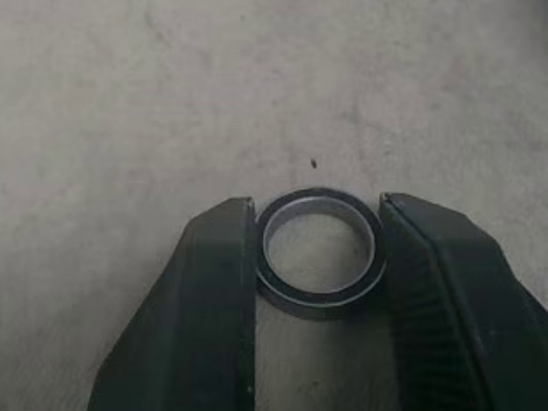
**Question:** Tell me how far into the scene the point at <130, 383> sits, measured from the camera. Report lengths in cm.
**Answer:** 6.8 cm

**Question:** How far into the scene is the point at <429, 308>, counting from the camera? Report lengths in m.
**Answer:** 0.077 m

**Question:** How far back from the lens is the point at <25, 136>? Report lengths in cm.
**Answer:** 10.1 cm

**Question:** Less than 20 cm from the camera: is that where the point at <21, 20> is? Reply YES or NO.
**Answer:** YES

